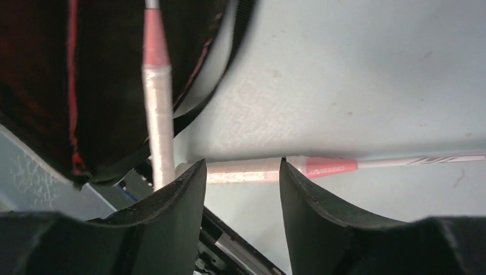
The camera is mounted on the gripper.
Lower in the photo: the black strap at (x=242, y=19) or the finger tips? The finger tips.
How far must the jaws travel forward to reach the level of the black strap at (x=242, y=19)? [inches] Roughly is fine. About 6 in.
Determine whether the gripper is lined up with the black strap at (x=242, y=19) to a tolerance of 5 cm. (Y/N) Y.
